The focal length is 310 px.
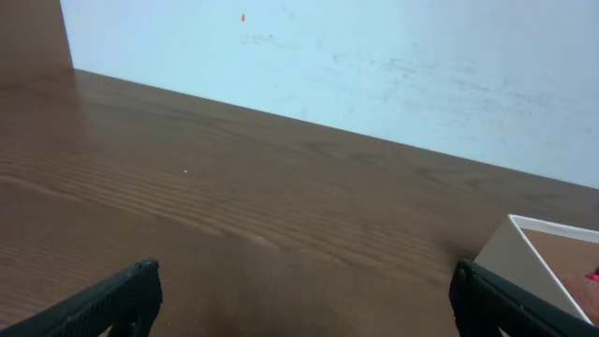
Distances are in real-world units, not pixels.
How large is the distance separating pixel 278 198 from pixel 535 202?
1.478 feet

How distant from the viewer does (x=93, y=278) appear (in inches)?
10.05

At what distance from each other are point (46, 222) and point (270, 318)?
0.238 metres

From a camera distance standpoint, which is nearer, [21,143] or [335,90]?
[21,143]

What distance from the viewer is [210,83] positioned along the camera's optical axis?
0.602 m

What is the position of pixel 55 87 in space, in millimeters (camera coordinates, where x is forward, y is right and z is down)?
(536, -439, -145)

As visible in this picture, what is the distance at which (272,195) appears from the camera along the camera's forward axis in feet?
1.304

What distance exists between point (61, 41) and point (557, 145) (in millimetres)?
977

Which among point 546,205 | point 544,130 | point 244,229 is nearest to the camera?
point 244,229

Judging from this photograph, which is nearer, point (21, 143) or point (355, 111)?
point (21, 143)

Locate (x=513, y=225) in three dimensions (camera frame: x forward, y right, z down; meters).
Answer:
(0.261, 0.184, 0.049)

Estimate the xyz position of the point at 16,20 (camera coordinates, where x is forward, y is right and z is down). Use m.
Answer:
(0.505, -0.477, -0.249)

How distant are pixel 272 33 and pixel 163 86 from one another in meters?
0.257

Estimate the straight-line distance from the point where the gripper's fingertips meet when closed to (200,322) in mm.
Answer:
191

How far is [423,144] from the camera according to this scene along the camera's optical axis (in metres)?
0.606

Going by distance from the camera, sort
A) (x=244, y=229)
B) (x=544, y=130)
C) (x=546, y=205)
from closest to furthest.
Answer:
(x=244, y=229) → (x=546, y=205) → (x=544, y=130)

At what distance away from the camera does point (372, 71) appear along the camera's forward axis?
54.6 cm

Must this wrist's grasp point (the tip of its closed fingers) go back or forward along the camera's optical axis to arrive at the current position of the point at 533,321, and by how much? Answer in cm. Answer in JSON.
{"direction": "back", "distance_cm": 3.3}

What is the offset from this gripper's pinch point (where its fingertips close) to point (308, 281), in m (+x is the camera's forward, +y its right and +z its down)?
(0.201, 0.008, 0.076)

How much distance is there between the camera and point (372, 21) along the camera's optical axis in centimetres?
50.4

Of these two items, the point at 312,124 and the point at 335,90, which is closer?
the point at 335,90

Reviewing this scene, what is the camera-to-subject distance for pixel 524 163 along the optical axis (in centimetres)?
59.6

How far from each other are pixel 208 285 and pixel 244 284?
0.032 m

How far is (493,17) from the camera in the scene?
478mm

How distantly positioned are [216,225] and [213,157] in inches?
5.51

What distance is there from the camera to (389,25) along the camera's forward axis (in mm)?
504

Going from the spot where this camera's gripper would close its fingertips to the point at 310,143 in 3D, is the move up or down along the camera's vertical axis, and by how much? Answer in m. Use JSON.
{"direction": "up", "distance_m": 0.079}
